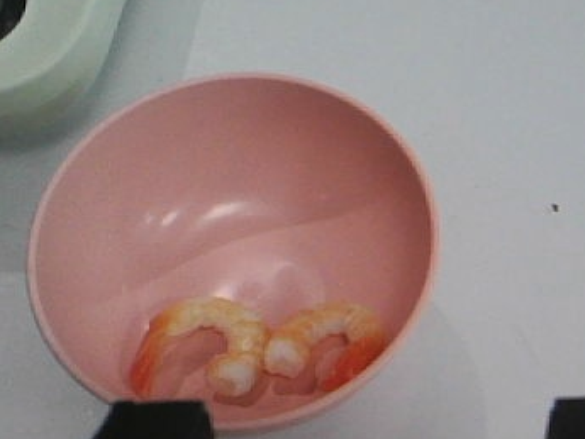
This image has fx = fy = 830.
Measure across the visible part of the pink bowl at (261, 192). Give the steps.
Real size ~ 13.1 cm
Edge pixels: (43, 199), (424, 297)
Apparent size = sqrt((424 - 43)**2 + (297 - 199)**2) = 393 px
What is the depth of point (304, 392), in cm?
29.2
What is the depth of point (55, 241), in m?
0.278
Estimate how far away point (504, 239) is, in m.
0.338
